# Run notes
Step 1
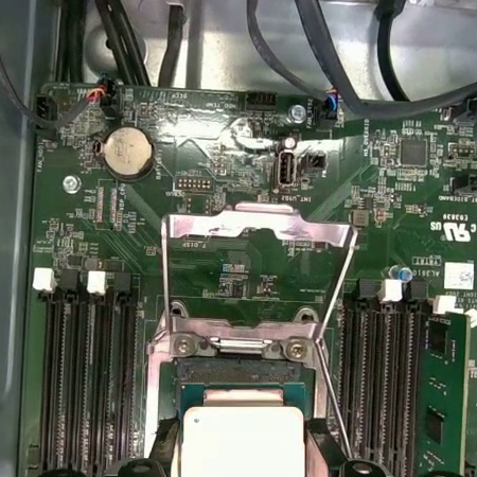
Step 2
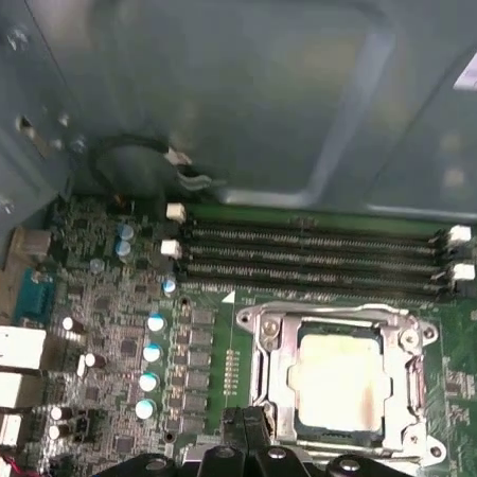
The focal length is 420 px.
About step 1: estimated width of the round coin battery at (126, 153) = 2 cm
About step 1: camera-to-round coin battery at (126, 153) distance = 17 cm
